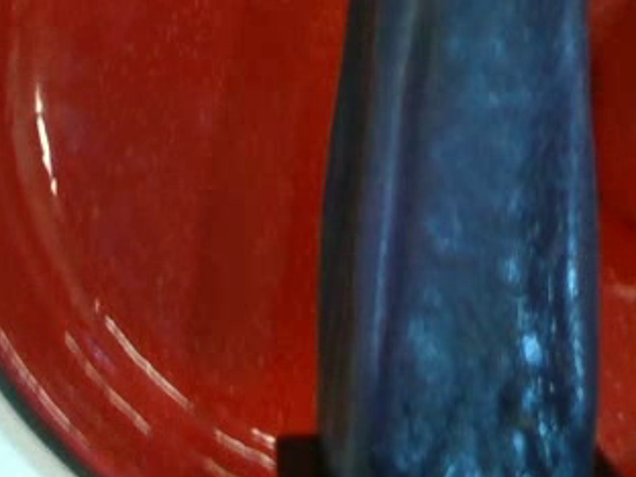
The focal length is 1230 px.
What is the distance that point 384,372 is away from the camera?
0.504 ft

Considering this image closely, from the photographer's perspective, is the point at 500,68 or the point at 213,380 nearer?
the point at 500,68

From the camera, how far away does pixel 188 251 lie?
28.1 cm

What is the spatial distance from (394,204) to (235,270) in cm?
12.7

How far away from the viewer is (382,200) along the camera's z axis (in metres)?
0.160

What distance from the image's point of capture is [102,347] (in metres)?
0.269

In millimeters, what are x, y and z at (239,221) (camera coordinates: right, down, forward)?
(-18, -4, 284)

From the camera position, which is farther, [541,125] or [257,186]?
[257,186]

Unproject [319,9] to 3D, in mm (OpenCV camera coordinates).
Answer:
(0, -54, 294)

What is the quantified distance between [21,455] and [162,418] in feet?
0.114

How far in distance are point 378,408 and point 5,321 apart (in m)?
0.121

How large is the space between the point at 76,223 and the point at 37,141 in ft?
0.067

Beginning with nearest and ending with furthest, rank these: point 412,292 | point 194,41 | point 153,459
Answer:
point 412,292 < point 153,459 < point 194,41

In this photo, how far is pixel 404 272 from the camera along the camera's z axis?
6.14 inches

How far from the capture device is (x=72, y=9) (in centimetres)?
28.2

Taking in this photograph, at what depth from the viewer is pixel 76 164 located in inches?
11.00

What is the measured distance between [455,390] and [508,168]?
29 millimetres

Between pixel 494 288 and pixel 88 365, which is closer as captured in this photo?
pixel 494 288

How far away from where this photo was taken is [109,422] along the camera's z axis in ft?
0.842

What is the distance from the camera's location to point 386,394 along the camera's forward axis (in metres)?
0.153

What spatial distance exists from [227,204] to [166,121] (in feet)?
0.079

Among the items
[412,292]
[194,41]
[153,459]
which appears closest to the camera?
[412,292]

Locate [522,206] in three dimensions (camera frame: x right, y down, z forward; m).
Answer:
(0.026, -0.004, 0.158)
